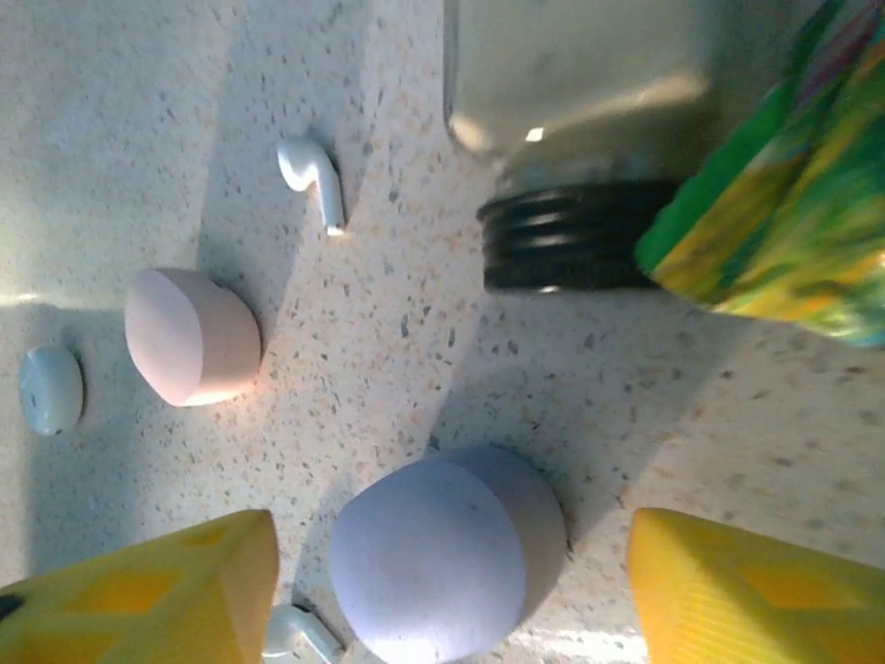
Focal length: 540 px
- Which way and how far, horizontally and vertically, to line the fingers up with the lavender charging case seen at column 443, row 552? Give it in cm.
= 0.2 left, 1.5 down
- How far must the fingertips go to be at the pink case seen at column 194, row 335? Give it in cm. Digits only.
= 11.7
- How much approach distance remains between the fingertips and the lavender charging case seen at column 443, row 552? Give it in cm. Digits only.
= 1.0
